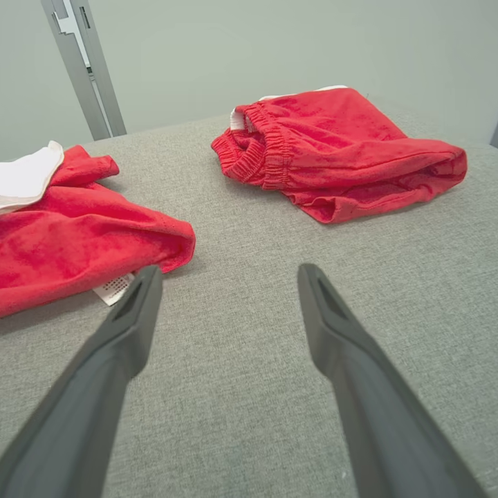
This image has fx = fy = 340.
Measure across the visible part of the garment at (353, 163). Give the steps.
True size ~ 17.9 cm
Endpoints: (237, 107), (428, 200)
Size in pixels = sqrt((428 - 237)**2 + (200 - 107)**2) = 212 px
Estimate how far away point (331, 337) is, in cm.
8.2
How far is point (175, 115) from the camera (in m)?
0.76
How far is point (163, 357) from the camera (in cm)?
19.7
